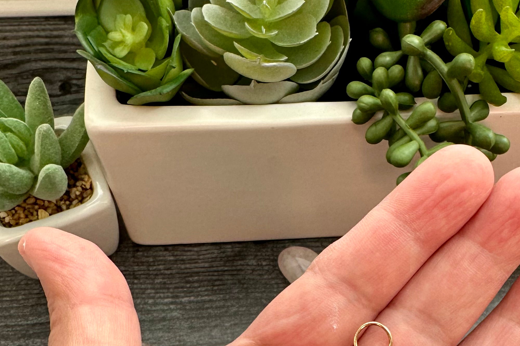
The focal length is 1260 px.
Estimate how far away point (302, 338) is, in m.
0.401
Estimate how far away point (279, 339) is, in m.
0.400
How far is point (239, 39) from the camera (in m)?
0.400
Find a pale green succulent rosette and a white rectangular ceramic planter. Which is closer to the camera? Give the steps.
Pale green succulent rosette: at (264, 26), depth ≈ 39.5 cm
White rectangular ceramic planter: at (352, 171), depth ≈ 44.3 cm
Depths: 39.5 < 44.3
Closer to the camera: pale green succulent rosette
